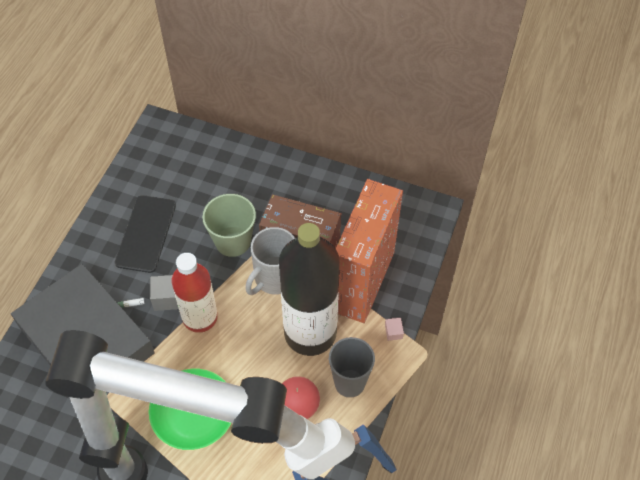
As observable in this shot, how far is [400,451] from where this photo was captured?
2.182 metres

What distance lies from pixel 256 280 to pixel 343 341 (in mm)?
222

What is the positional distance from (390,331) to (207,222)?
0.361m

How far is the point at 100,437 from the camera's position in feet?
3.795

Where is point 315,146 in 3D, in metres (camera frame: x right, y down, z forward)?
(-0.009, -0.194, 1.854)

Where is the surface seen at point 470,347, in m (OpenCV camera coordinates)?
(0.392, 0.280, 2.328)

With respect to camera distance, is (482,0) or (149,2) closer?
(482,0)

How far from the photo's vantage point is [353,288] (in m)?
1.407

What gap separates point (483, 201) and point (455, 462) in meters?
0.777

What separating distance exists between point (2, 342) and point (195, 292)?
1.178ft

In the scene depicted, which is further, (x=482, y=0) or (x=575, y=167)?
(x=575, y=167)

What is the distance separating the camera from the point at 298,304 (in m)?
1.315

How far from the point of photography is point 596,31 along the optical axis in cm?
292.2

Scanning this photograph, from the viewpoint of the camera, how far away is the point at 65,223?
2526 millimetres

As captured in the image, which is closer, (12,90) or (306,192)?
(306,192)

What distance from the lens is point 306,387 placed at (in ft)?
4.493

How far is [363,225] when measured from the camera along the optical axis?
1.370 meters
